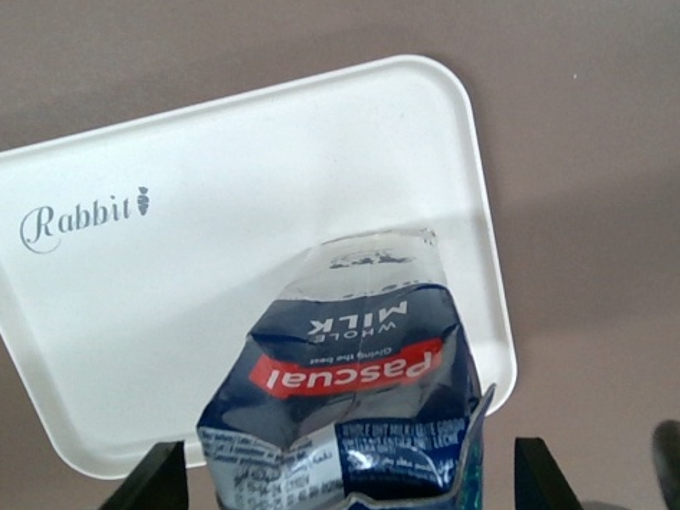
spatial distance the milk near <347, 430> to the spot at pixel <653, 250> - 253 millimeters
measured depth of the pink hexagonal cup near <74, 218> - Not in frame
